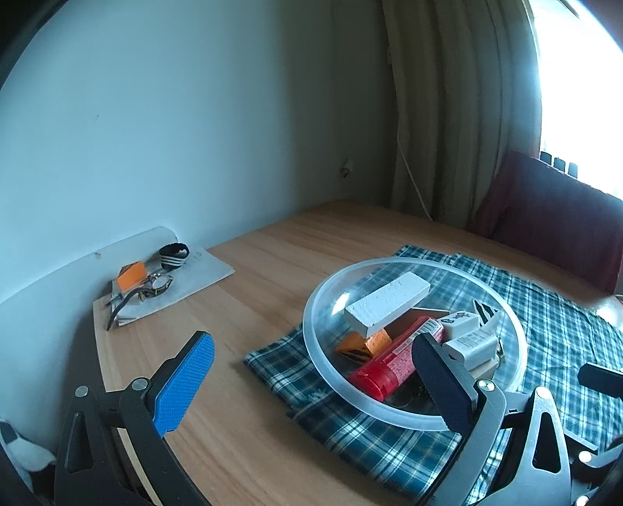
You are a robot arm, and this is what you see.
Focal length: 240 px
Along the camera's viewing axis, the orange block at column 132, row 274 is 28.9 cm out.
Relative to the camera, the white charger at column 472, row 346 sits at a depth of 14.6 cm.
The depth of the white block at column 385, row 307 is 19.6 cm.
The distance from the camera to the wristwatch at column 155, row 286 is 28.4 cm.
